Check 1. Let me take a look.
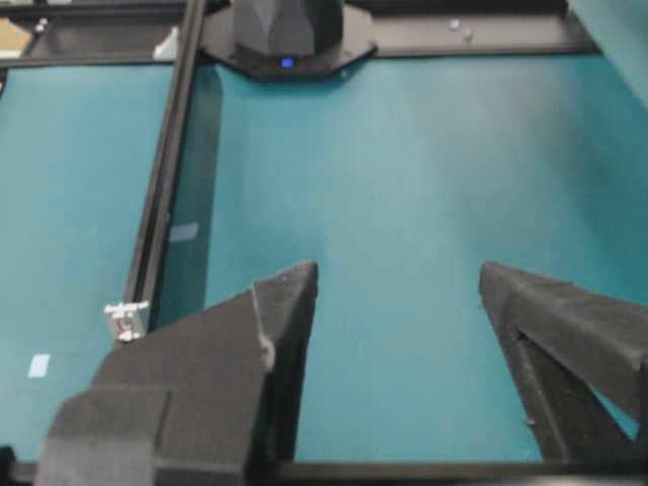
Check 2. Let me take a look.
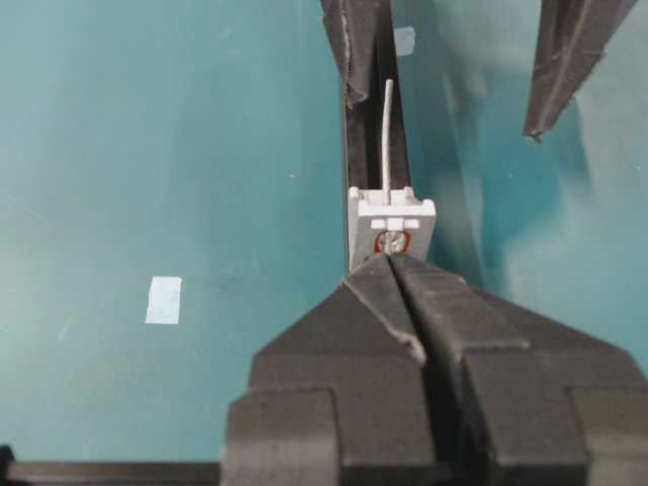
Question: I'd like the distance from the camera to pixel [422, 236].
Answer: Approx. 17.6 cm.

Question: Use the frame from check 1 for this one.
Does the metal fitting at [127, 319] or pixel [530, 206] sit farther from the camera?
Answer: Pixel [530, 206].

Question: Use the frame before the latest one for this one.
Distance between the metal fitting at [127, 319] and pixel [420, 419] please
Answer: Approx. 19.0 cm.

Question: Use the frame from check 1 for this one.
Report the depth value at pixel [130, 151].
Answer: Approx. 62.7 cm.

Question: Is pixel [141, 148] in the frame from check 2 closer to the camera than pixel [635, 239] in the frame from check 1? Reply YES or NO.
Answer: YES.

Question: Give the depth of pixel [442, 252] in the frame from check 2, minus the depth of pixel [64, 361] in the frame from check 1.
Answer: -21.1 cm.

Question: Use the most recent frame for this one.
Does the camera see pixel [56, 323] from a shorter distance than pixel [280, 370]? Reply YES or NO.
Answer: NO.

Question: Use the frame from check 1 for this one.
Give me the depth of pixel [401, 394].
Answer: Approx. 42.1 cm.

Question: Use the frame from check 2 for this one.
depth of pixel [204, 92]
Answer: Approx. 27.7 cm.

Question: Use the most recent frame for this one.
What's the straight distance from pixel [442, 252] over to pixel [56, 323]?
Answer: Approx. 13.3 cm.

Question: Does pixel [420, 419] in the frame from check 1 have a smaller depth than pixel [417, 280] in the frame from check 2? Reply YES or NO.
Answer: NO.

